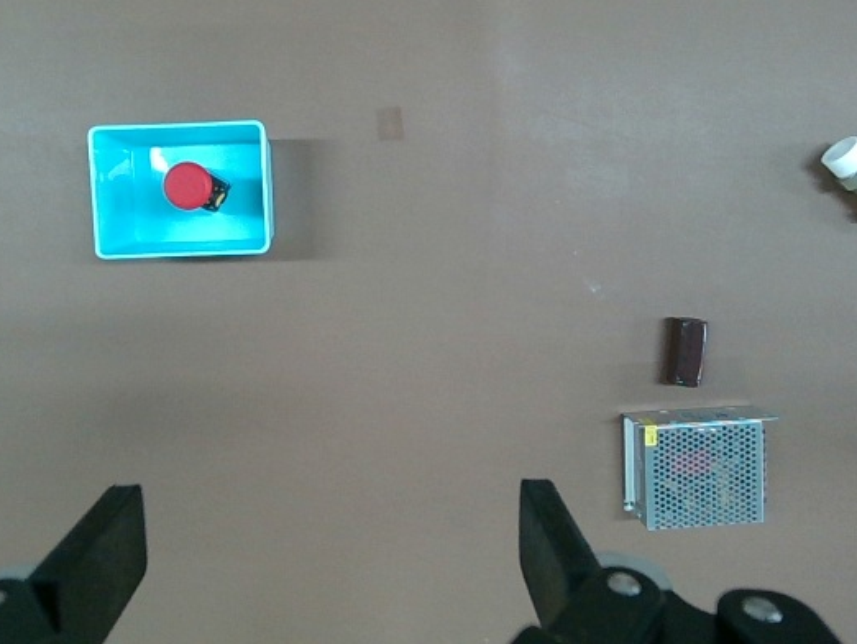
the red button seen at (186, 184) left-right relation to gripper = left
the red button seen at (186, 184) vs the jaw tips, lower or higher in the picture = higher
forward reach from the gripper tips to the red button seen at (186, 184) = 36 centimetres
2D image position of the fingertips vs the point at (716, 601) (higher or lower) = higher
